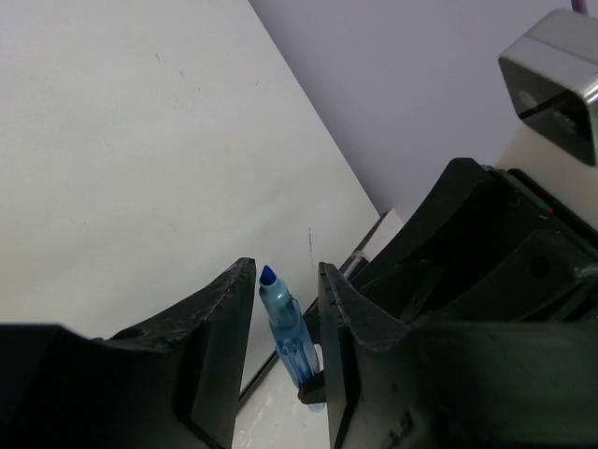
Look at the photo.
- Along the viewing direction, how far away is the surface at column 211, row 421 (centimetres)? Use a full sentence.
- The surface at column 211, row 421 is at a depth of 8.6 centimetres.
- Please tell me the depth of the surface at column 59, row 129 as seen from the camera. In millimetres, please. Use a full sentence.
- In camera coordinates, the surface at column 59, row 129 has a depth of 362 millimetres.
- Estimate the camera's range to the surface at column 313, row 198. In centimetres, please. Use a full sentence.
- Relative to the camera, the surface at column 313, row 198 sits at a depth of 61.7 centimetres.
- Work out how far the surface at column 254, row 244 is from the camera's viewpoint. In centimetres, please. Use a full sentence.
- The surface at column 254, row 244 appears at a camera distance of 49.0 centimetres.
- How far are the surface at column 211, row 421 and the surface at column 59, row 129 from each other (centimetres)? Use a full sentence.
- distance from the surface at column 211, row 421 to the surface at column 59, row 129 is roughly 38.0 centimetres
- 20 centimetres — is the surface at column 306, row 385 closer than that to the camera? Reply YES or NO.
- YES.
